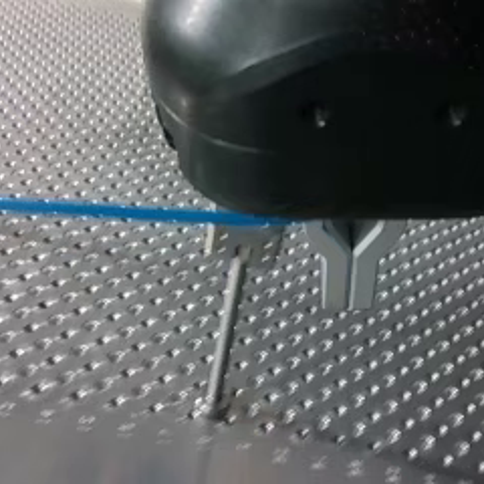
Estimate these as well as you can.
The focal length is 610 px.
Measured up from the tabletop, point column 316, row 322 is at 0.0 in.
